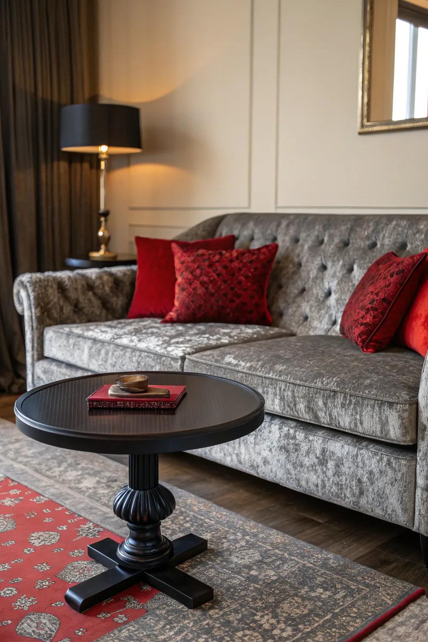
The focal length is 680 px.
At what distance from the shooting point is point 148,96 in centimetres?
416

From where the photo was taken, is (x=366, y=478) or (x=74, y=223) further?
(x=74, y=223)

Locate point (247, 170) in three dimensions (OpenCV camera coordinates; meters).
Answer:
(0.18, -0.80, 3.63)

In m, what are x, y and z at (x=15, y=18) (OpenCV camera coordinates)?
(-1.13, -1.72, 3.85)

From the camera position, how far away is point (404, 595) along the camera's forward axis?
1.67 m

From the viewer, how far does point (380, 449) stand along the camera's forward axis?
1.92 m

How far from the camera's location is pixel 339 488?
2.03m

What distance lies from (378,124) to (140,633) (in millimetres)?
2348

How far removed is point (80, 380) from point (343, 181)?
5.92 feet

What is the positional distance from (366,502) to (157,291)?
156 centimetres

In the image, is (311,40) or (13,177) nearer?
(311,40)

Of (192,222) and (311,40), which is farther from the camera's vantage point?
(192,222)

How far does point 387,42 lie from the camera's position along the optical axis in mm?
2957

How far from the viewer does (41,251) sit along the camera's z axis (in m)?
4.14

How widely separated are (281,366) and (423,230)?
868 millimetres

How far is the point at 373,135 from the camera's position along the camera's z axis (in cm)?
305

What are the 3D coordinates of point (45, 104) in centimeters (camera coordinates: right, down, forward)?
(-101, -130, 407)

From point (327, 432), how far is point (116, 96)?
121 inches

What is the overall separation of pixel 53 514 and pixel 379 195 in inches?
76.9

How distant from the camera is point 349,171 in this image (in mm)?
3172

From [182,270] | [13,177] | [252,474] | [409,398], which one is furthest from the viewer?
[13,177]

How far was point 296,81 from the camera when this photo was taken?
11.0 ft

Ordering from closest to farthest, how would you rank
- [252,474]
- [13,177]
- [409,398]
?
1. [409,398]
2. [252,474]
3. [13,177]
